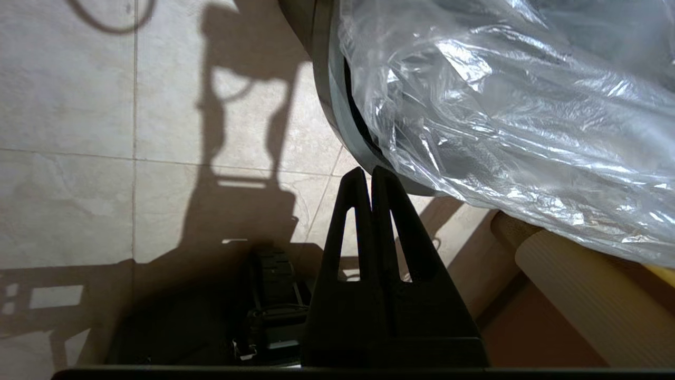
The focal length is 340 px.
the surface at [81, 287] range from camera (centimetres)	59
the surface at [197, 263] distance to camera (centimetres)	64
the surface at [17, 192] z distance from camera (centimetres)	46
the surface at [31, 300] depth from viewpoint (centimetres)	57
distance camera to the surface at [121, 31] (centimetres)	39
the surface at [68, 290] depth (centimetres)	58
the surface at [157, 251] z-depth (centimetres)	59
